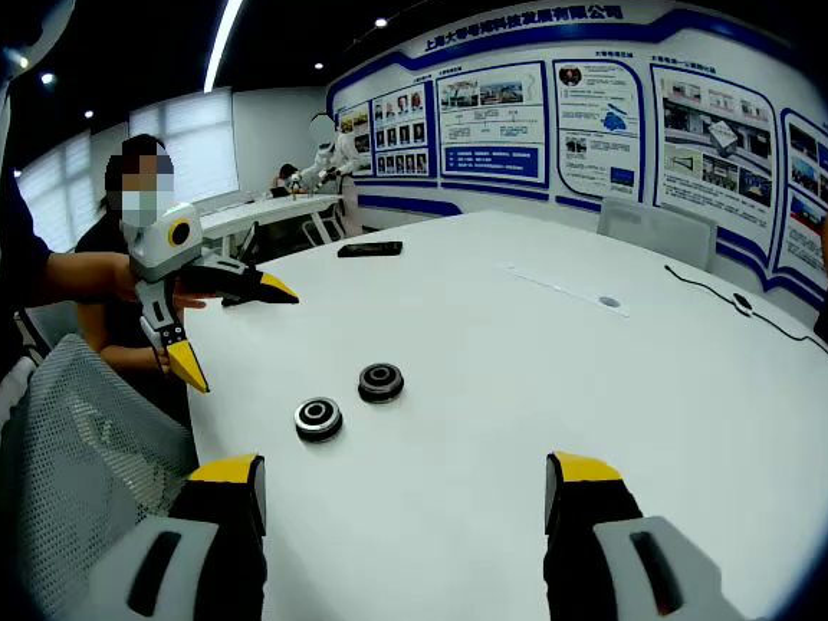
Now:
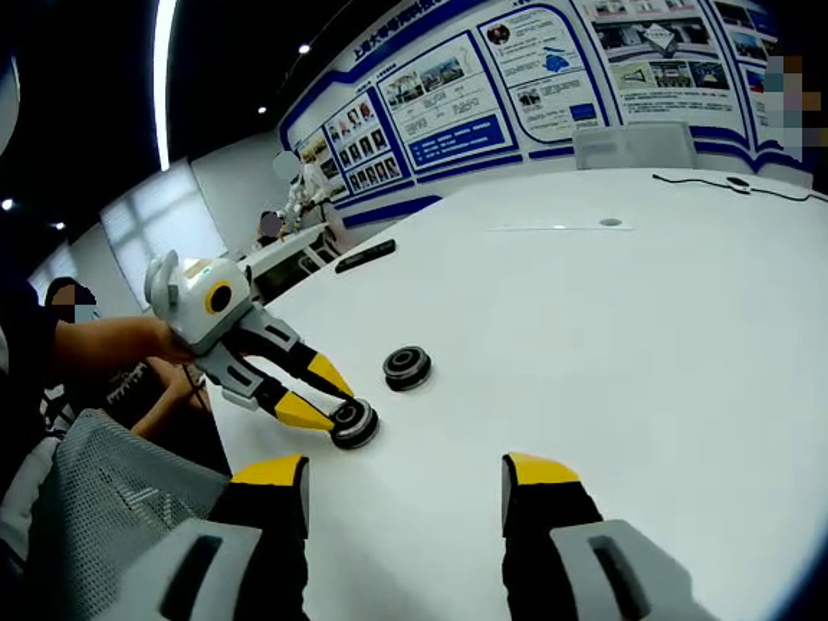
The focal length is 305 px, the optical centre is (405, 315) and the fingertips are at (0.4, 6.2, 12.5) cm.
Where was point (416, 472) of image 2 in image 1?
[366, 483]
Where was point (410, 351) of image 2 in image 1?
[388, 369]
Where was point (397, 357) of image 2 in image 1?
[375, 371]
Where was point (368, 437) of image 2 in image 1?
[330, 437]
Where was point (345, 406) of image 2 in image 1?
[316, 402]
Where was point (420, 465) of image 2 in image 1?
[372, 478]
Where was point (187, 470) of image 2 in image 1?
[152, 416]
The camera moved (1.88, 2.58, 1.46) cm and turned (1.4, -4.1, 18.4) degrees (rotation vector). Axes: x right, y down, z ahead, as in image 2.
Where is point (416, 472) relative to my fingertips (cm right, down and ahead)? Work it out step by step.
In image 1: (366, 483)
Lens distortion: large, but it mostly cancels out here
Corrected for the turn = (366, 483) rotated by (-1.4, 4.1, -18.4) degrees = (444, 493)
Parallax in x = 444 − 416 = 28 px
Pixels from centre = 444 − 405 = 39 px
Depth = (focal length × move right − pixels from centre × move ahead) / parallax = (305 × 1.88 − 39 × 1.46) / 28 = (573.4 − 56.94) / 28 = 516.46 / 28 = 18.4 cm
Right of the camera ≈ 0.7 cm
Down from the camera ≈ 10.4 cm
Offset = (right, down, depth) − fingertips = (0.7, 10.4, 18.4) − (0.4, 6.2, 12.5) = (0.3, 4.2, 5.9) cm
Between the fingers? no
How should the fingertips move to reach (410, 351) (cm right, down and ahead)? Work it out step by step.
In image 1: (388, 369)
Lens distortion: small
Corrected for the turn = (388, 369) rotated by (-1.4, 4.1, -18.4) degrees = (429, 376)
Parallax in y = 376 − 351 = 25 px
Pixels from centre = 376 − 315 = 61 px
Depth = (focal length × move down − pixels from centre × move ahead) / parallax = (305 × 2.58 − 61 × 1.46) / 25 = (786.9 − 89.06) / 25 = 697.84 / 25 = 27.9 cm
Right of the camera = (x − centre x) × depth / focal length = (410 − 405) × 27.9 / 305 = 0.5 cm
Down from the camera = (y − centre y) × depth / focal length = (351 − 315) × 27.9 / 305 = 3.3 cm
Offset = (right, down, depth) − fingertips = (0.5, 3.3, 27.9) − (0.4, 6.2, 12.5) = (0.1, -2.9, 15.4) cm
Between the fingers? no
